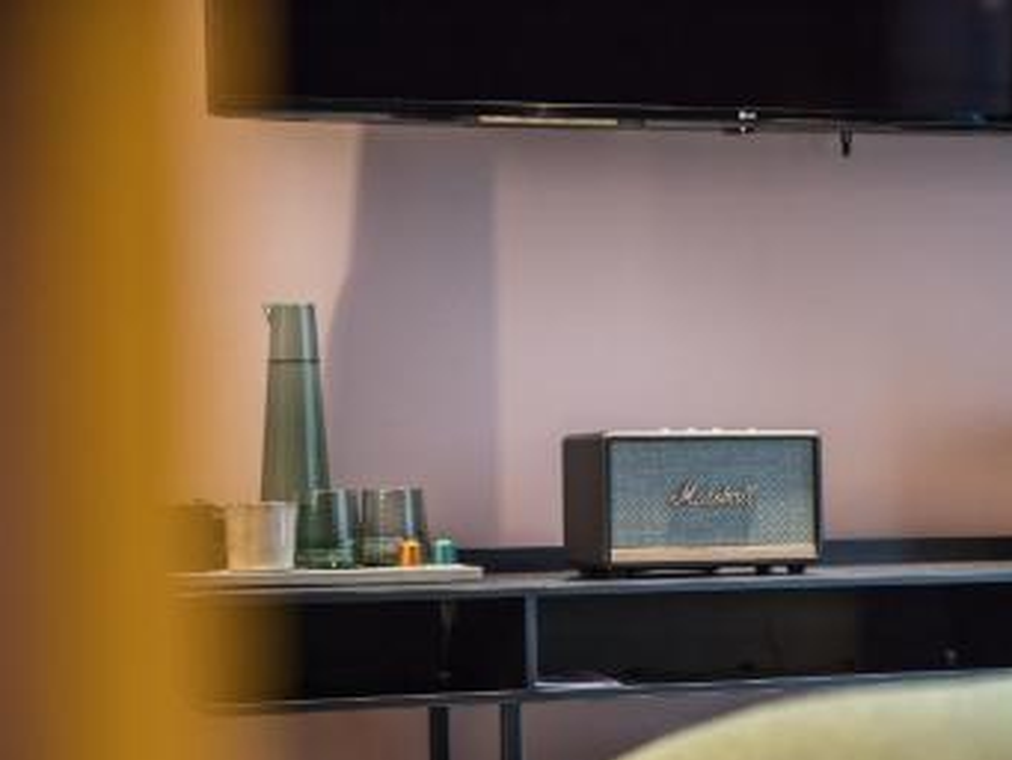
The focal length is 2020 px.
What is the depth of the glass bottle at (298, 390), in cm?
270.7
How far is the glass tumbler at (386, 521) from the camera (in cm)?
264.6
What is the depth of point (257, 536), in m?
2.516
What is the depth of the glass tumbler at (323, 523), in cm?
261.7
